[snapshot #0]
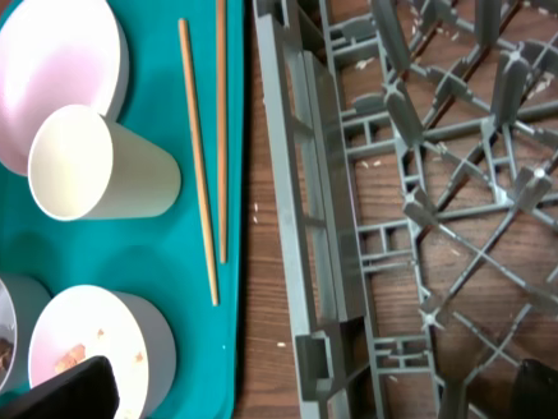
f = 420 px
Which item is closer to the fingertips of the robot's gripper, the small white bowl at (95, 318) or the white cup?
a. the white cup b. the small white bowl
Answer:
a
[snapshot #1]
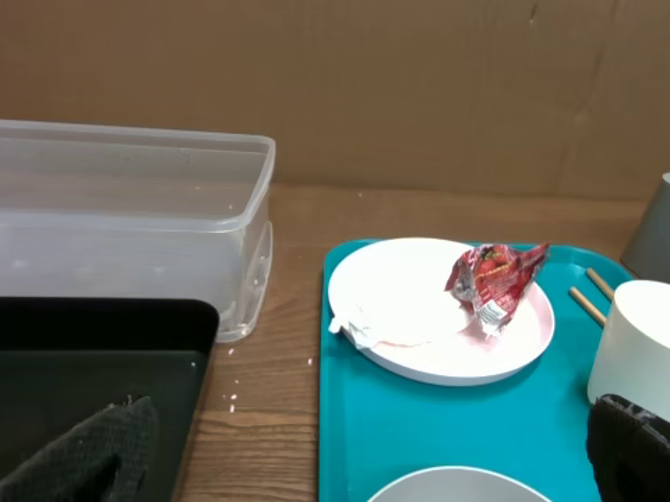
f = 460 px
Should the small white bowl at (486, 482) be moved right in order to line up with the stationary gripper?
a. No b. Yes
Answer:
a
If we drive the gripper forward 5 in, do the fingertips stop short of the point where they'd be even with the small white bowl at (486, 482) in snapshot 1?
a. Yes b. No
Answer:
b
